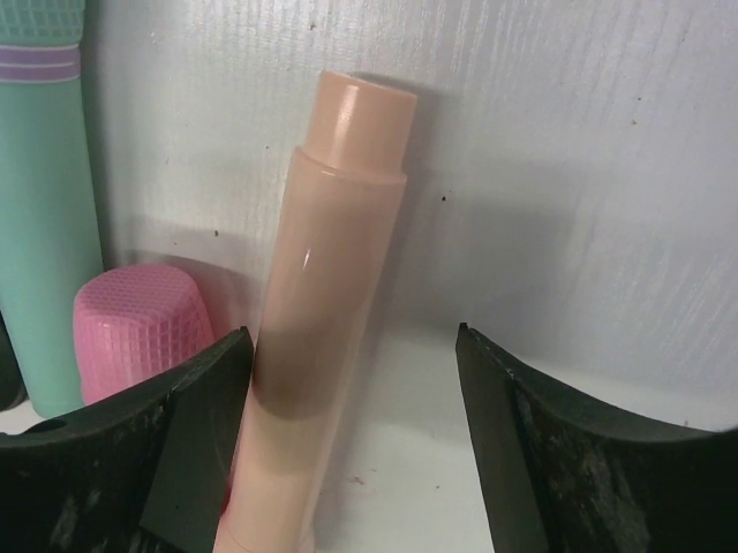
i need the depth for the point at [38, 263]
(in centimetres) 14.2
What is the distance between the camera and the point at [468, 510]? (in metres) 0.194
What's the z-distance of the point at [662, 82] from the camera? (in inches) 4.3
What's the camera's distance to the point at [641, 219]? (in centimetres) 12.4
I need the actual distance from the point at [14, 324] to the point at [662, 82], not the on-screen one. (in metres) 0.213
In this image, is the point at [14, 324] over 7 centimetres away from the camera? yes
